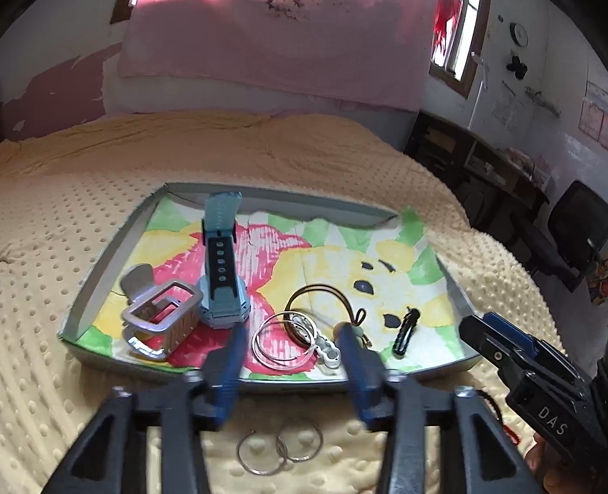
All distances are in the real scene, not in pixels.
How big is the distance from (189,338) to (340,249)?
7.72 inches

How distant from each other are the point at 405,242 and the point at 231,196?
26.8 cm

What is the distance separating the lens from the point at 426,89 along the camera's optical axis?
94.9 cm

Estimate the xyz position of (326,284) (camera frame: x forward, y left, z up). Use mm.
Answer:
(237, -22, -36)

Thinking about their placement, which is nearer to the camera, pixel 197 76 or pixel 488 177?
pixel 197 76

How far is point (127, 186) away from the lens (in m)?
0.301

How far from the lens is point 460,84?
3.084ft

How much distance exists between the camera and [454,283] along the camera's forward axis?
24.3 cm

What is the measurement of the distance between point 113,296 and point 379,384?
21.2cm

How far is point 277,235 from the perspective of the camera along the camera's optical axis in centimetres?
29.0

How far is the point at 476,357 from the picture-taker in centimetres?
15.6

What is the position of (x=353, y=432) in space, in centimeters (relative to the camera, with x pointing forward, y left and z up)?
(12.0, -3.2, -11.3)

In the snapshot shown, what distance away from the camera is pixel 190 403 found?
0.195ft

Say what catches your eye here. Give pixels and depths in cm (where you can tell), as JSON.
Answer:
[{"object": "dotted yellow blanket", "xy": [47, 228]}, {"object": "flower-print cloth", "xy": [338, 252], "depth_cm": 28.5}, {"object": "grey tray", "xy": [96, 276], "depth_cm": 15.0}]

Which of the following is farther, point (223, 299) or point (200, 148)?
point (200, 148)

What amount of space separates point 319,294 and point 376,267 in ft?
0.306

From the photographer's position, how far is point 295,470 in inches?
3.95

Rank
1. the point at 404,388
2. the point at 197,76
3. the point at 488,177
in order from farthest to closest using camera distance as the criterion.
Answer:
the point at 488,177, the point at 197,76, the point at 404,388
